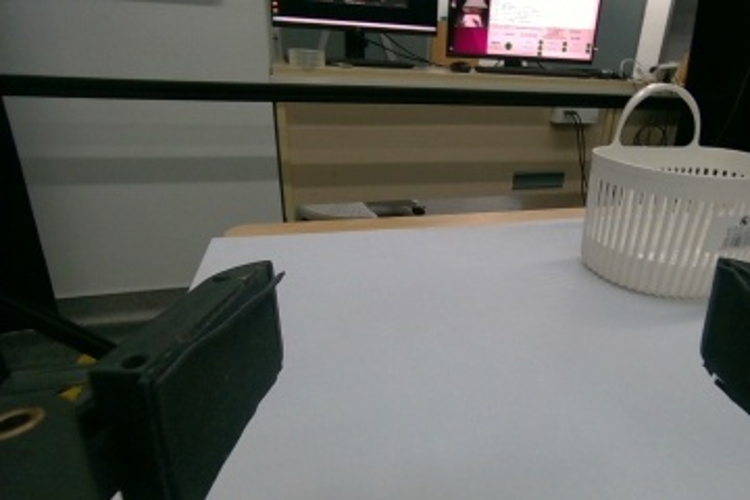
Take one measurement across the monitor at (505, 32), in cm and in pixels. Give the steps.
Actual size ≈ 60.3 cm
Opposite edges: (448, 32), (596, 32)
Size in pixels = 596 − 448 = 148 px
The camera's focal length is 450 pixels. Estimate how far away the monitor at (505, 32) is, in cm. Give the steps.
Distance from the camera = focal length × actual size ÷ size in pixels = 450 × 60.3 ÷ 148 = 183.3 cm
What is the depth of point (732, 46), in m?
1.33
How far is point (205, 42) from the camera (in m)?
1.19
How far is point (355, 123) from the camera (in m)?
1.40
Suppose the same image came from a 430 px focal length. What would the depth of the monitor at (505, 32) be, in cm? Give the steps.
Distance from the camera = focal length × actual size ÷ size in pixels = 430 × 60.3 ÷ 148 = 175.2 cm
